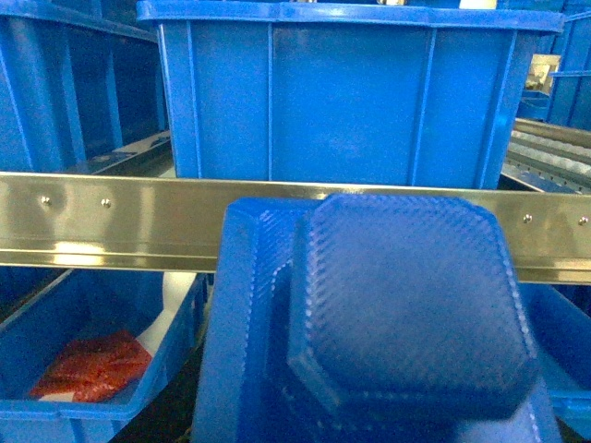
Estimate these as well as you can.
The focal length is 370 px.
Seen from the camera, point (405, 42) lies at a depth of 30cm.
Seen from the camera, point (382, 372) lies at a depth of 6cm.
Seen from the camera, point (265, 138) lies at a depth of 33cm.
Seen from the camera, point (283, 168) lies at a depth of 35cm.
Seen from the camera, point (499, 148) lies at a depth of 34cm.
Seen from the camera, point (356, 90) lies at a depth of 32cm.
